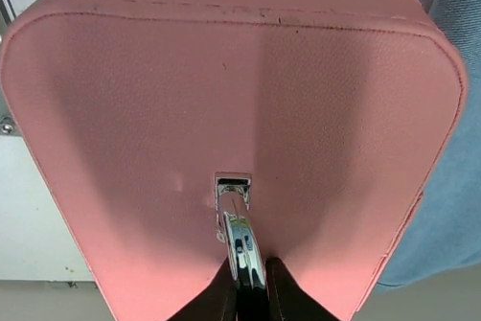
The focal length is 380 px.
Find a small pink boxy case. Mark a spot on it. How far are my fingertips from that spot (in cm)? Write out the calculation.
Where the fingertips would meet: at (252, 262), depth ≈ 14.9 cm
Small pink boxy case: at (234, 98), depth ≈ 9.8 cm
Forward = object depth − fingertip depth = 9.8 − 14.9 = -5.1 cm
Right of the fingertips ≈ -0.4 cm
Down from the fingertips ≈ -5.0 cm
Total distance = √(forward² + right² + down²) = √((-5.1)² + (-0.4)² + (-5.0)²) = 7.2 cm
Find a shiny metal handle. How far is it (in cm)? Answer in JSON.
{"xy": [239, 237], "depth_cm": 11.2}
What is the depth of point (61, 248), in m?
0.362
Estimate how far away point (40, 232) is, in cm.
34.3
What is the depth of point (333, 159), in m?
0.114
